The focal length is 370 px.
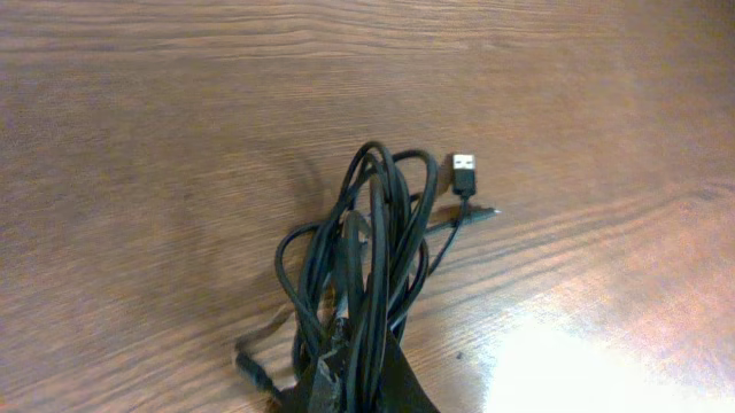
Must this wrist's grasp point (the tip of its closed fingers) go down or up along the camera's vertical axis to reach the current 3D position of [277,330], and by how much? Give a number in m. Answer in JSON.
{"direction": "down", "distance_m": 0.027}

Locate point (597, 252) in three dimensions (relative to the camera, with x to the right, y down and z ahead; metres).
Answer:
(0.178, 0.035, 0.287)

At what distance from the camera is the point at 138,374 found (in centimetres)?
15.6

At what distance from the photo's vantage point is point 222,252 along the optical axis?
18.0cm

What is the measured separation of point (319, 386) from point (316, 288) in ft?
0.417

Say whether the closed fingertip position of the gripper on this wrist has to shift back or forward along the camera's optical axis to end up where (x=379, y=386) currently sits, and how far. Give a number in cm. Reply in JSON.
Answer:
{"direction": "back", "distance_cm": 3.1}

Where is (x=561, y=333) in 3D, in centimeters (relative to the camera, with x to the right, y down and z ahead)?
(13.2, 8.7, 25.5)

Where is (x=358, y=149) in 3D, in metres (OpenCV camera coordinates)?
(-0.006, -0.034, 0.222)

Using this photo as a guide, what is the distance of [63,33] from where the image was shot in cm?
17.3

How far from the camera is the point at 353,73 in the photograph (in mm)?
232

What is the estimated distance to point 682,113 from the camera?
1.265 feet

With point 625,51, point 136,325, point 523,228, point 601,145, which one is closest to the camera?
point 136,325

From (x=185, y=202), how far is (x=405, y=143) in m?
0.131

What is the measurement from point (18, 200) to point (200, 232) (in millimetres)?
71

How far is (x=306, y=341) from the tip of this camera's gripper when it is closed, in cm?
9.2

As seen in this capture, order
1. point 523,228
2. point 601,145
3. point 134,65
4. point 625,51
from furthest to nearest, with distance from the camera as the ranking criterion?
point 625,51
point 601,145
point 523,228
point 134,65

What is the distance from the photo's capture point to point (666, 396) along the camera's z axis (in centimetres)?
28.4

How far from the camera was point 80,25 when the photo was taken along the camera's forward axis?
0.176 meters

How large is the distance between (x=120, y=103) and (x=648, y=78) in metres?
0.454

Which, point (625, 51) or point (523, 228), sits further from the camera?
point (625, 51)

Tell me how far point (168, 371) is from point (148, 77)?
140 millimetres

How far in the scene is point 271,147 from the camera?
0.201 metres

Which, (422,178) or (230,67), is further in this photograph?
(422,178)

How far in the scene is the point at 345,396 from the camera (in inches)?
2.41

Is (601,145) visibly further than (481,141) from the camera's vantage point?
Yes

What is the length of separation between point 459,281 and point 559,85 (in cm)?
20.0

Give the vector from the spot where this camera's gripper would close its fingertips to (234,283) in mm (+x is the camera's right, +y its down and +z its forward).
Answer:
(-63, 3, 84)
